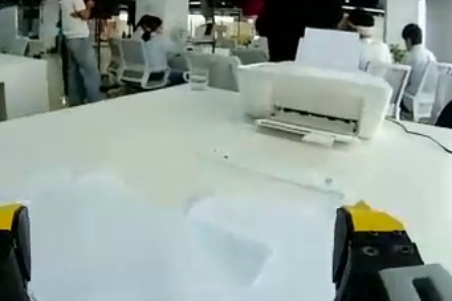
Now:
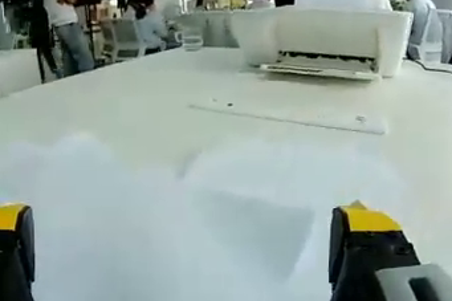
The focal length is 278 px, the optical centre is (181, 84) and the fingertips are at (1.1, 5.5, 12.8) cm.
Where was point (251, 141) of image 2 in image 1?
[242, 194]
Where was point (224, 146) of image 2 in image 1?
[219, 194]
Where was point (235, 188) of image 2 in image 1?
[226, 234]
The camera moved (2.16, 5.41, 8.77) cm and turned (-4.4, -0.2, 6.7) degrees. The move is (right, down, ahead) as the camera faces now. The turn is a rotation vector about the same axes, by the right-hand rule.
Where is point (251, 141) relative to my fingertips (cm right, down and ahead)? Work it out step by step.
Match in image 1: (242, 194)
Lens distortion: too large to triangulate
Depth ≈ 30.5 cm
Right of the camera ≈ 7.9 cm
Down from the camera ≈ 6.5 cm
Offset = (right, down, depth) − fingertips = (7.9, 6.5, 30.5) − (1.1, 5.5, 12.8) = (6.8, 1.0, 17.7) cm
Between the fingers? no
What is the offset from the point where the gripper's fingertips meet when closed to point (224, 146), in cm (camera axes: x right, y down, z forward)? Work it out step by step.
Match in image 1: (219, 194)
Lens distortion: too large to triangulate
Depth ≈ 30.0 cm
Right of the camera ≈ 4.8 cm
Down from the camera ≈ 6.9 cm
Offset = (right, down, depth) − fingertips = (4.8, 6.9, 30.0) − (1.1, 5.5, 12.8) = (3.7, 1.4, 17.2) cm
Between the fingers? no
